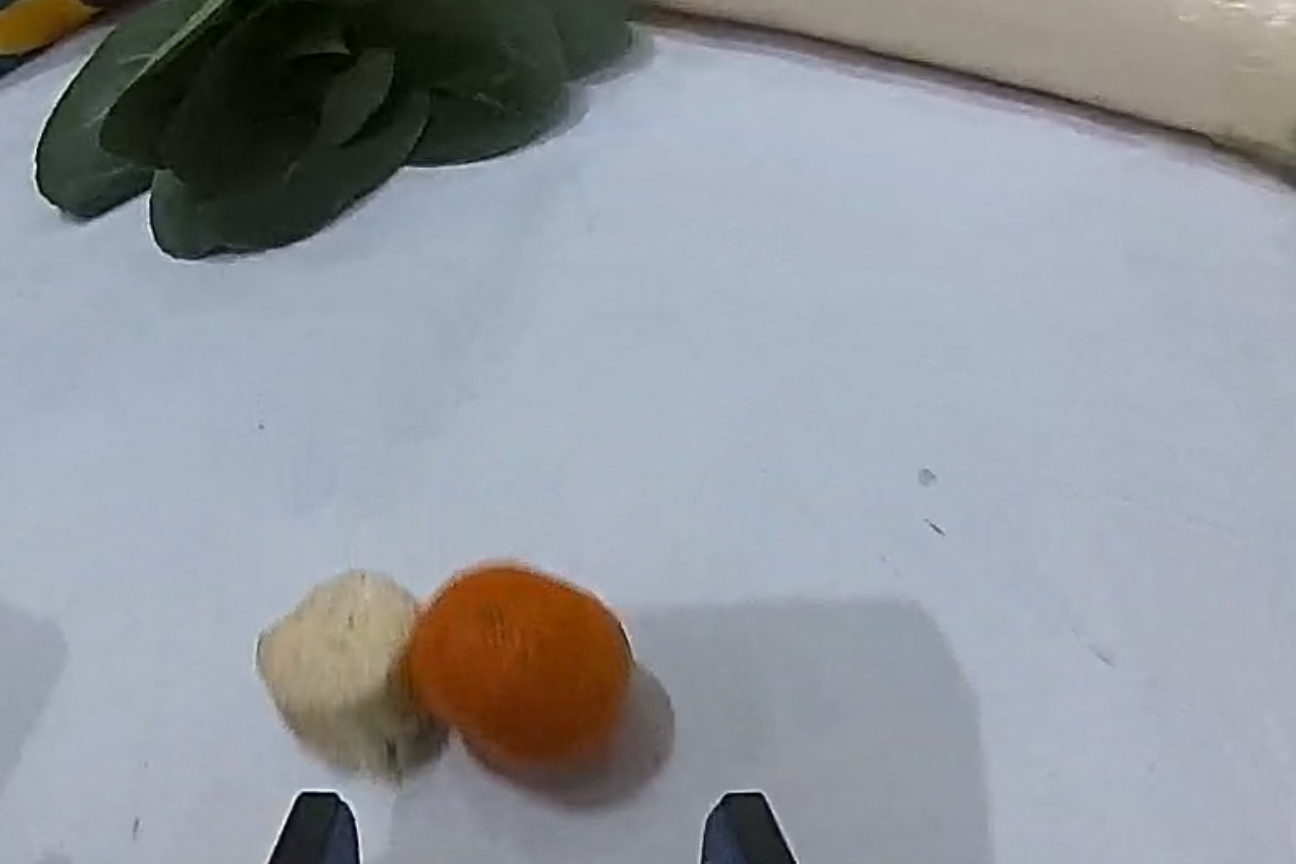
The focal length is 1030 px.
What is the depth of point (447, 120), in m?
0.256
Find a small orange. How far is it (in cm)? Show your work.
Location: (518, 657)
Edge pixels: (419, 618), (619, 718)
Apparent size = sqrt((619 - 419)**2 + (718 - 618)**2) = 224 px
Real size ~ 3.2 cm
Distance from the camera = focal length * real size / apparent size = 1030 * 3.2 / 224 = 14.7 cm
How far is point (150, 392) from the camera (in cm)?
22.9
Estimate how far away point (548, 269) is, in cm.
22.6
